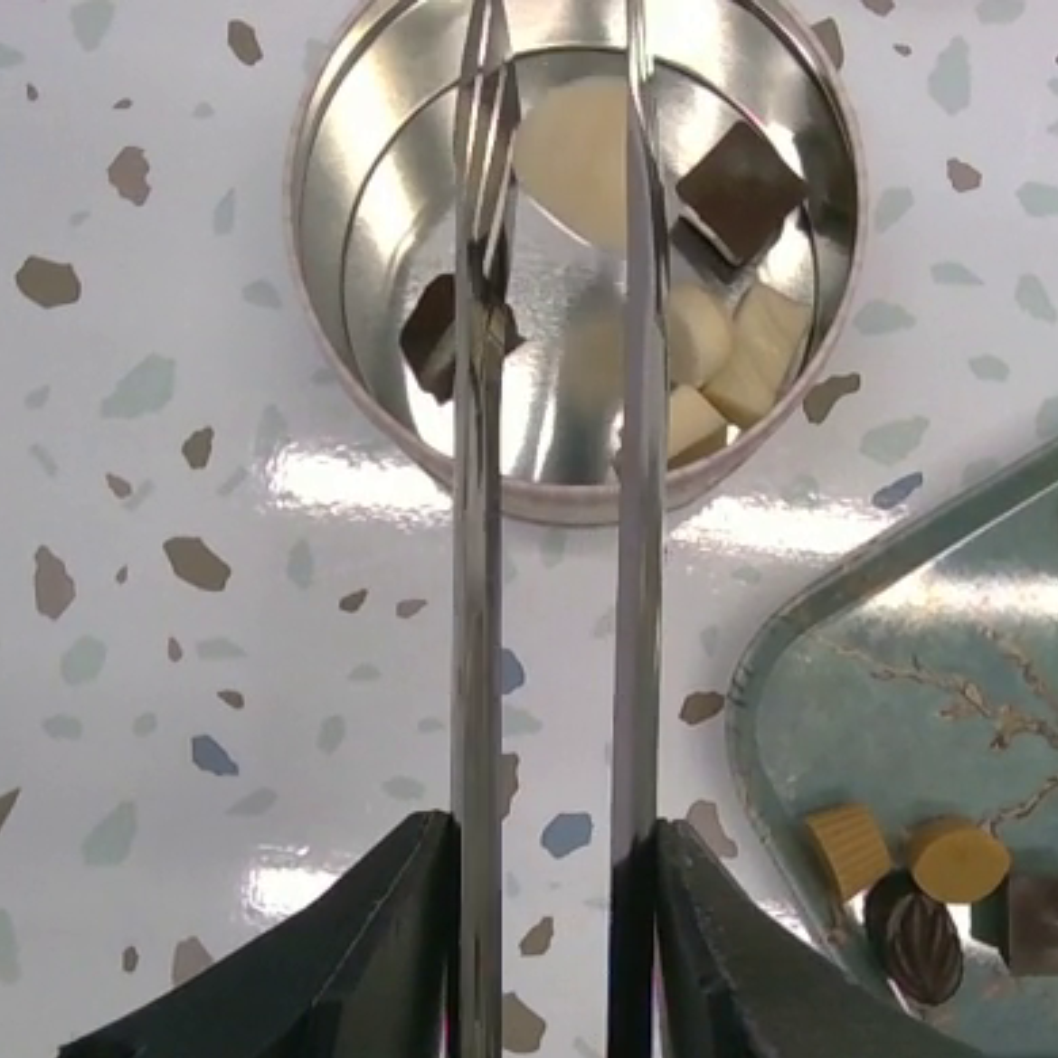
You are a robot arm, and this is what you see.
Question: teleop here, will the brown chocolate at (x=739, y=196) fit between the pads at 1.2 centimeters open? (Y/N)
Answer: N

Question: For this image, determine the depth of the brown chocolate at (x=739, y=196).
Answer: That's 27.5 centimeters.

